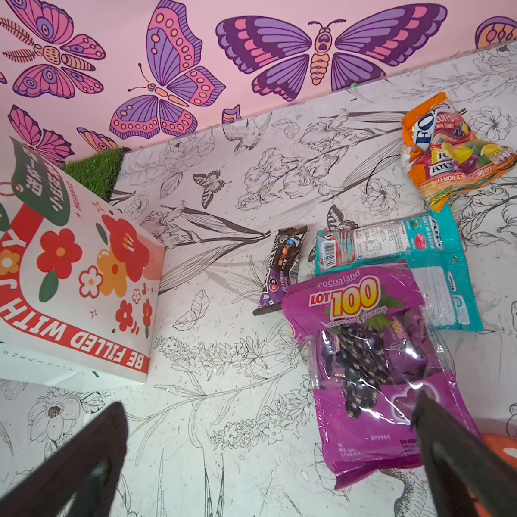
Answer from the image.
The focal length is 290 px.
- I'm trying to figure out which is farther from the gripper's fingertips, the brown bar located at (279, 269) or the orange packet located at (450, 147). Which is it?
- The orange packet.
- Based on the photo, which is closer to the gripper's fingertips: the purple packet located at (369, 359) or the teal packet located at (400, 250)?
- The purple packet.
